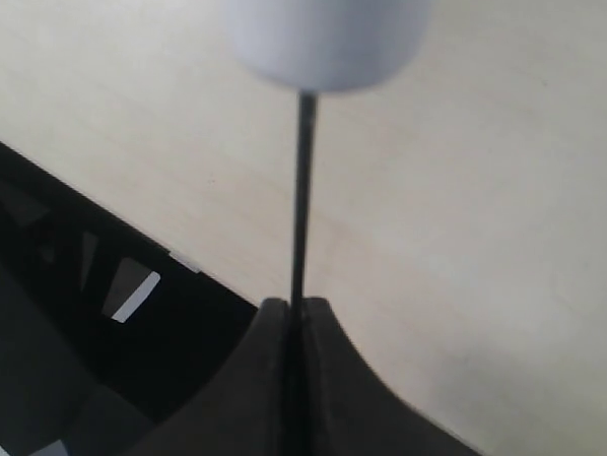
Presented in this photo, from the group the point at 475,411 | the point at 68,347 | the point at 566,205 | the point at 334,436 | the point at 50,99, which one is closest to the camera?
the point at 334,436

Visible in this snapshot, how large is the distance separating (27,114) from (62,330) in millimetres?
154

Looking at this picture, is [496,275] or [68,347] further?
[68,347]

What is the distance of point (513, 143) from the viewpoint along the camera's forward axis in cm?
13.7

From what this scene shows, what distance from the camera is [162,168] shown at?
177 millimetres

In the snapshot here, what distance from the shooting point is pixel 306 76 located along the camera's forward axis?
15.2cm

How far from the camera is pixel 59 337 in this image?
11.76 inches

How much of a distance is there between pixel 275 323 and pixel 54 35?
146 millimetres

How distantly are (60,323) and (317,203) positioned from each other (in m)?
0.211

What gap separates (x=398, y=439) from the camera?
6.6 centimetres

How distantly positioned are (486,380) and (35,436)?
0.311 metres

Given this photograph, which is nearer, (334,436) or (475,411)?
(334,436)

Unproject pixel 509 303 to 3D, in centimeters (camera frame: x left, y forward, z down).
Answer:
(-5.9, 14.7, 2.2)

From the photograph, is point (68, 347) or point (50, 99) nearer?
point (50, 99)

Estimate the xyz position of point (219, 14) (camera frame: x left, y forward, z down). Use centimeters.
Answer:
(2.7, 15.7, -6.8)

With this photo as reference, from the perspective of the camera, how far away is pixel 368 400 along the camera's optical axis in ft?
0.253

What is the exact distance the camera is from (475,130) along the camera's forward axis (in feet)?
0.458

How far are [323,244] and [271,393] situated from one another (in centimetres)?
8.8

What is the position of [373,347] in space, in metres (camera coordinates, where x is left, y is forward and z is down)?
(-0.022, 0.165, 0.039)

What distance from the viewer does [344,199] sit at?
6.18 inches

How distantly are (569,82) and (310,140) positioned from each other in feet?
0.238

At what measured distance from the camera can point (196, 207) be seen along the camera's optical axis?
0.176 meters

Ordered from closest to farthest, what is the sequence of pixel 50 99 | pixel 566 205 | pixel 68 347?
pixel 566 205
pixel 50 99
pixel 68 347
